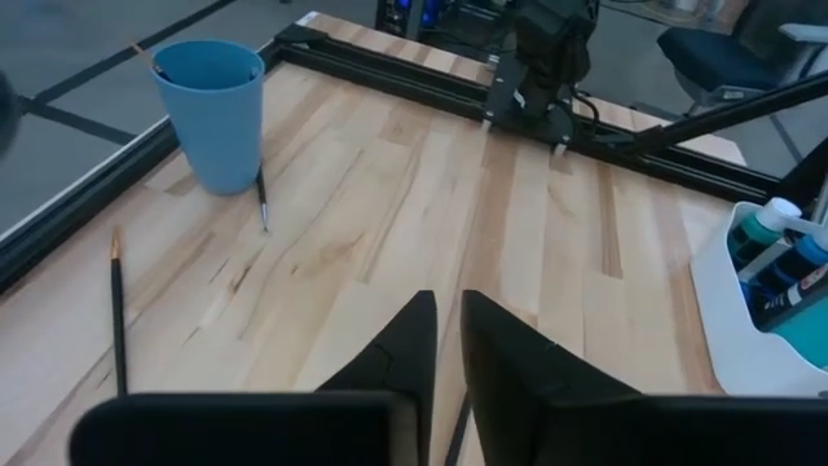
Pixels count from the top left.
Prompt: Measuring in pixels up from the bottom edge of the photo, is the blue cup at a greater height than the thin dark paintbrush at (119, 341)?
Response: yes

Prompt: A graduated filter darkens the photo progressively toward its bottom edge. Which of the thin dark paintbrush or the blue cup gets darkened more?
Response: the thin dark paintbrush

